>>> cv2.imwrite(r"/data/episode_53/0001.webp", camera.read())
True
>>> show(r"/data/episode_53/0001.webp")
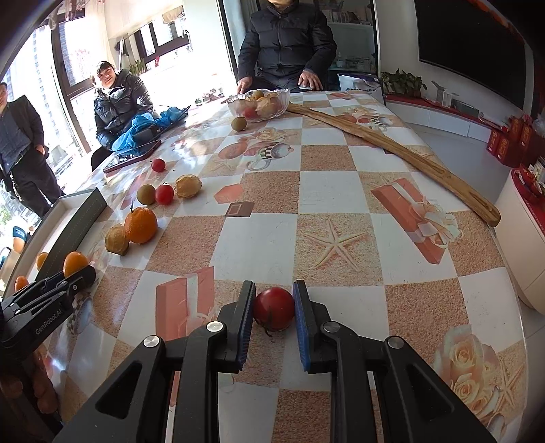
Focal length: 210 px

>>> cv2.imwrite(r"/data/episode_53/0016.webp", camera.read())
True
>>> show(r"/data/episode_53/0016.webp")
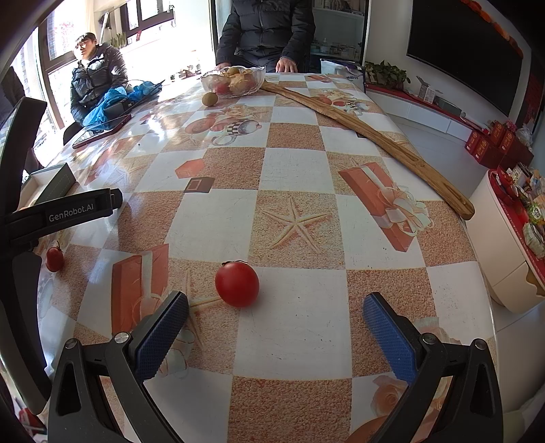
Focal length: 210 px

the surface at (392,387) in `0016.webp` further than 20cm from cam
no
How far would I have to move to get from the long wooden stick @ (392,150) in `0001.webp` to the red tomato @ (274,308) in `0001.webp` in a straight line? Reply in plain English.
It's about 23.0cm.
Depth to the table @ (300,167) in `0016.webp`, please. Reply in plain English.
Around 18.3cm.
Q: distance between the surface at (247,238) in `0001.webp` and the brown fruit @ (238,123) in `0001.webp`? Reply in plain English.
They're about 24.8cm apart.
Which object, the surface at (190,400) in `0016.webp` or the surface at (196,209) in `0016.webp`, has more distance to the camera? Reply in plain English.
I think the surface at (196,209) in `0016.webp`.
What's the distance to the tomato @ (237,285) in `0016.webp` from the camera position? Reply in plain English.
Maybe 10.0cm.
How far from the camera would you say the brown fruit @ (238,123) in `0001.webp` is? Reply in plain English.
The camera is 32.0cm from the brown fruit @ (238,123) in `0001.webp`.
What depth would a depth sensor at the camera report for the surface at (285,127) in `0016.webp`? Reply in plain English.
23.2cm from the camera.
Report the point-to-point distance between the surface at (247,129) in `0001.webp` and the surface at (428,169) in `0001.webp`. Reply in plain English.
My estimate is 28.8cm.
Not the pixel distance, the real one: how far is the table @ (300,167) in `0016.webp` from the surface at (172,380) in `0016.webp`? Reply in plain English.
About 18.8cm, straight-line.
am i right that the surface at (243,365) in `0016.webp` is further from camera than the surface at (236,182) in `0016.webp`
no
